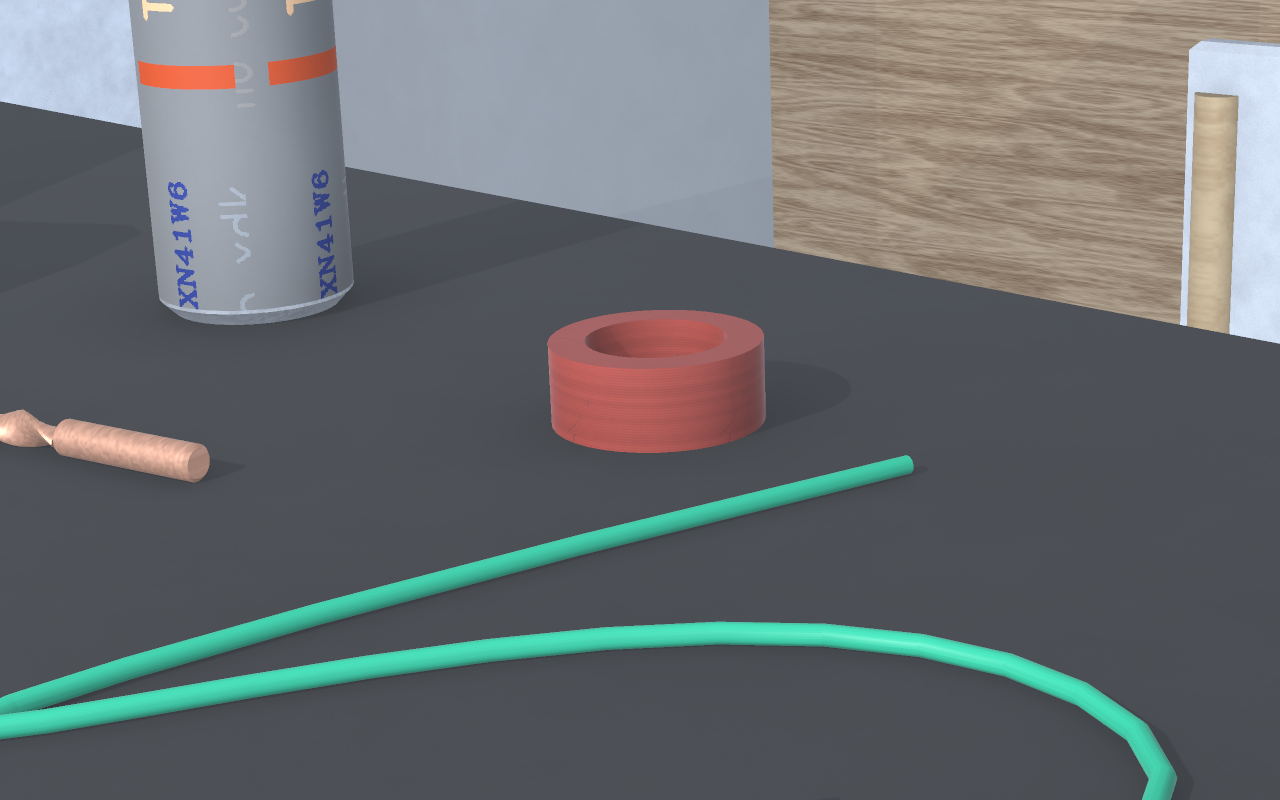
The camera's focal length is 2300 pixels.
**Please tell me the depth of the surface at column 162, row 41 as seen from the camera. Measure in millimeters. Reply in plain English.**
Depth: 592 mm.

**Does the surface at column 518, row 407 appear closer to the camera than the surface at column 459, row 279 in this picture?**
Yes.

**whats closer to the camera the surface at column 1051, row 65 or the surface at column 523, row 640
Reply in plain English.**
The surface at column 523, row 640, it seems.

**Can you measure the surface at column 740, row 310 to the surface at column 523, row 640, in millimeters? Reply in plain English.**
Roughly 230 mm in a straight line.

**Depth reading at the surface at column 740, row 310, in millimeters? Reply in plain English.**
About 610 mm from the camera.

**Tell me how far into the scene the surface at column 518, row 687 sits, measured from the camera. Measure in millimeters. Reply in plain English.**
The depth is 384 mm.

